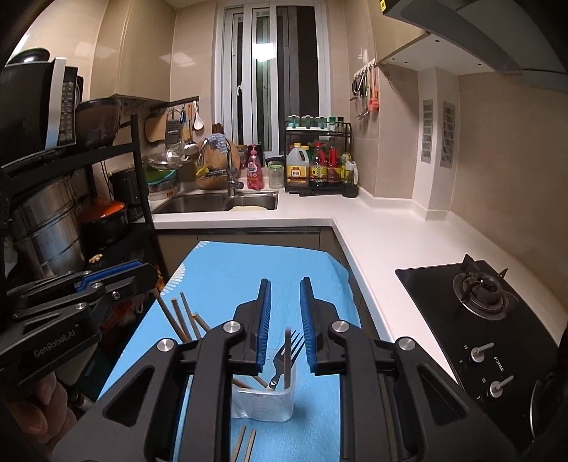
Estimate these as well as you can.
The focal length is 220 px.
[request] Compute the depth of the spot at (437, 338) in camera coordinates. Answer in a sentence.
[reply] The spot at (437, 338) sits about 30.9 centimeters away.
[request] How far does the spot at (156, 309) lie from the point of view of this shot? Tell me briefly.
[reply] 47.6 centimeters, roughly.
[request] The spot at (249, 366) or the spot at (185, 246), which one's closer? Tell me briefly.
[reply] The spot at (249, 366), by the look of it.
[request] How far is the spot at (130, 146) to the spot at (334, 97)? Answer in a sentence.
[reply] I'd say 118.9 centimeters.
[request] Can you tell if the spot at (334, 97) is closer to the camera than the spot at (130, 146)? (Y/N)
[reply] N
